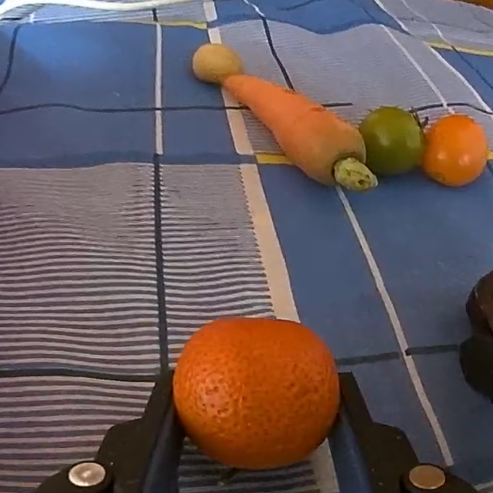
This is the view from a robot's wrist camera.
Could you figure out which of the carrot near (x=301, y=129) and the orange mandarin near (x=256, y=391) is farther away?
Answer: I think the carrot.
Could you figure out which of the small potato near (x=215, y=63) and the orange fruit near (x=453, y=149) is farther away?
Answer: I think the small potato.
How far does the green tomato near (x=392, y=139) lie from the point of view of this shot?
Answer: 20.2 cm or so.
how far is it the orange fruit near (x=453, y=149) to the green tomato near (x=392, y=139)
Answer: Looks like 3.2 cm.
